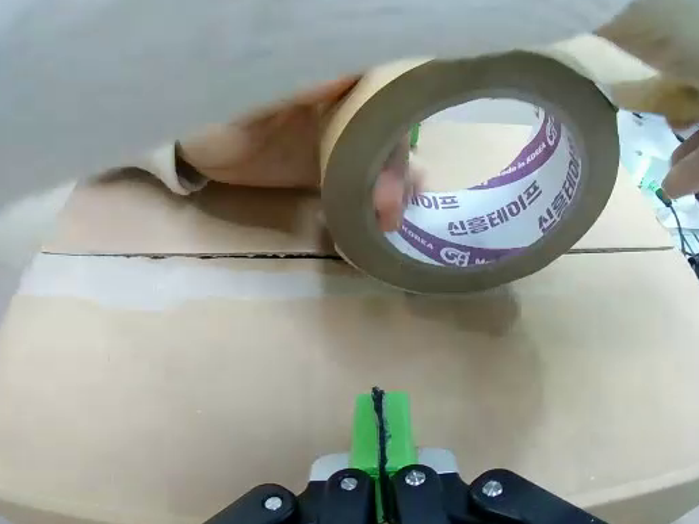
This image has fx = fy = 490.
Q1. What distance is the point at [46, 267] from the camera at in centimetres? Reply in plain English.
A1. The point at [46, 267] lies at roughly 19.8 cm from the camera.

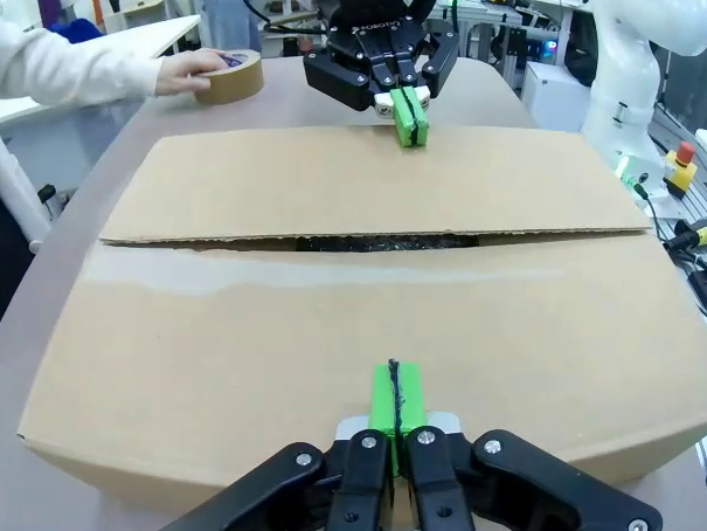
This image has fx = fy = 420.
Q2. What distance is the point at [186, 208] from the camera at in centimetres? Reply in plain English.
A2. The point at [186, 208] lies at roughly 23.3 cm from the camera.

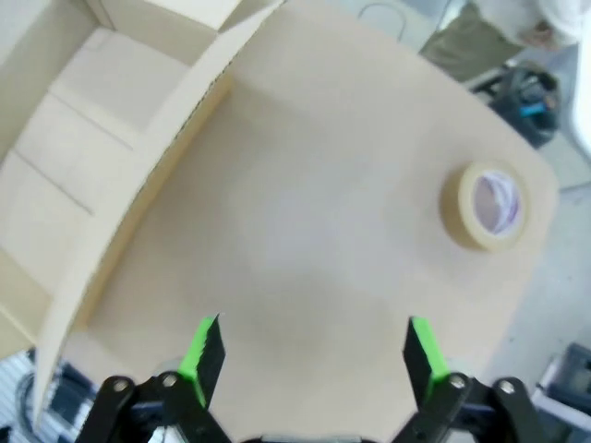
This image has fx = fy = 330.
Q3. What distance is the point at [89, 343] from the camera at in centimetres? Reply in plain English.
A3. The point at [89, 343] lies at roughly 33.5 cm from the camera.

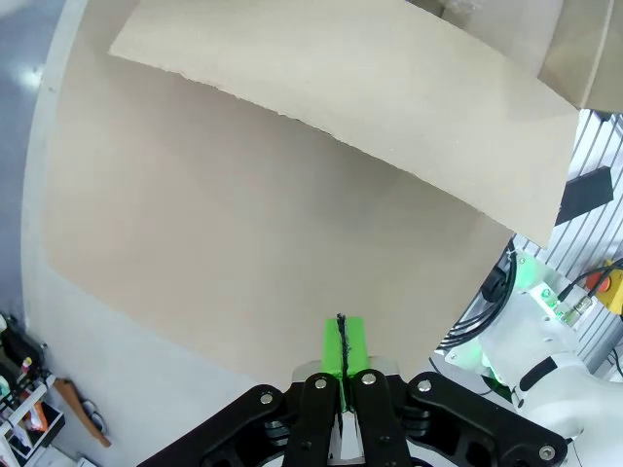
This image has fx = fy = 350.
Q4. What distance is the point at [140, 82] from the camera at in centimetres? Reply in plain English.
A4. The point at [140, 82] lies at roughly 34.8 cm from the camera.

